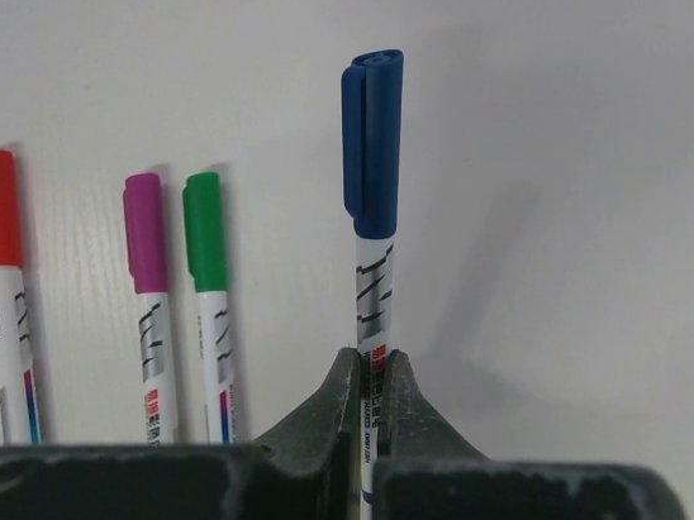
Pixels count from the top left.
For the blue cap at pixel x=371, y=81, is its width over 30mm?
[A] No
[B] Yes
A
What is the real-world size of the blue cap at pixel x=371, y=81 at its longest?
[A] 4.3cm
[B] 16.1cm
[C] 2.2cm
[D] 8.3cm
A
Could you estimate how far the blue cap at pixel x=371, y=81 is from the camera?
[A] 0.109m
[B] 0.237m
A
